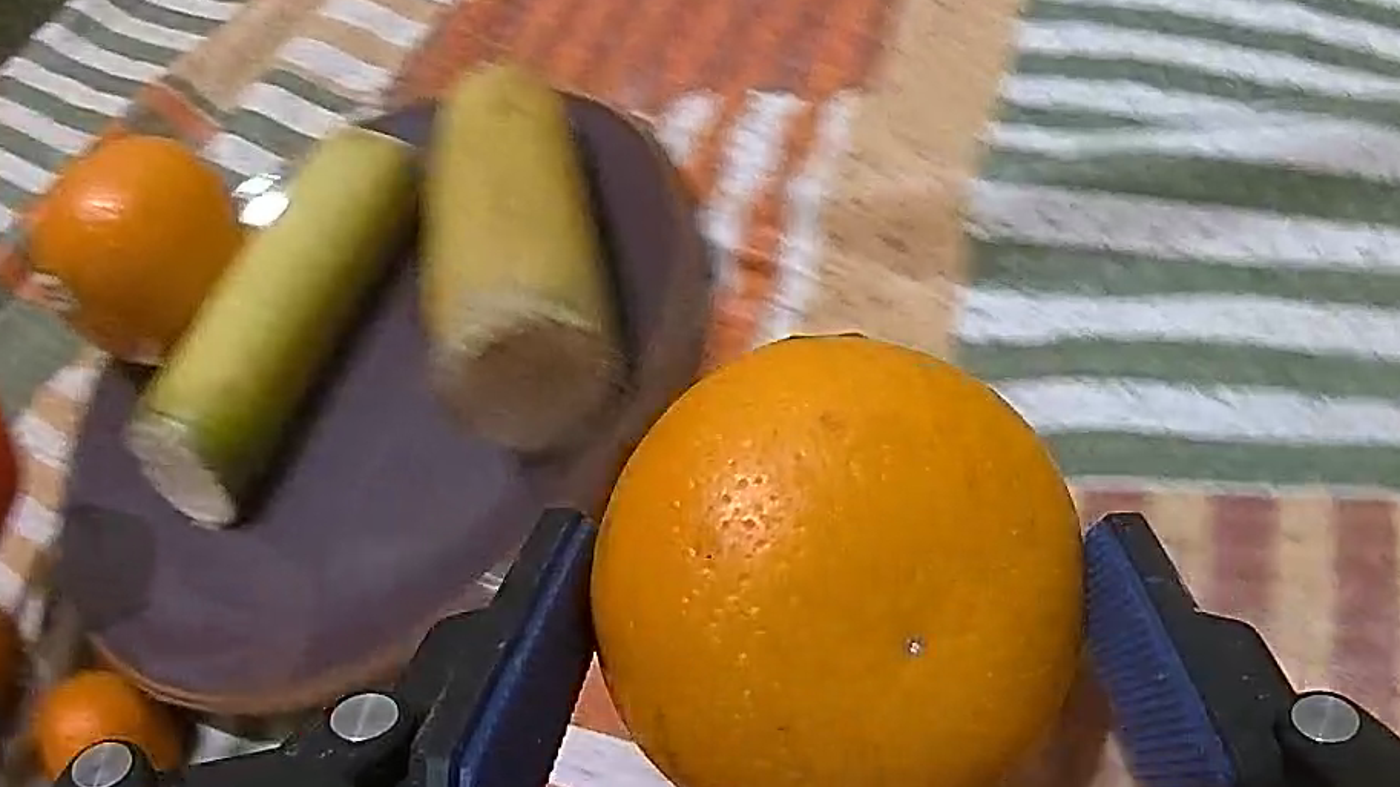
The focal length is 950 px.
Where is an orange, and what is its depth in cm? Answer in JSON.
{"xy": [833, 568], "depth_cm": 9.7}
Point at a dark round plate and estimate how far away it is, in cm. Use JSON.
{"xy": [382, 519], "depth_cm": 18.7}
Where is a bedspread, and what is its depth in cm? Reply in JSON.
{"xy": [1063, 20], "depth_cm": 24.9}
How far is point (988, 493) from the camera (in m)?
0.10
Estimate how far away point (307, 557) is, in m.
0.18
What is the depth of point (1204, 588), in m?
0.15
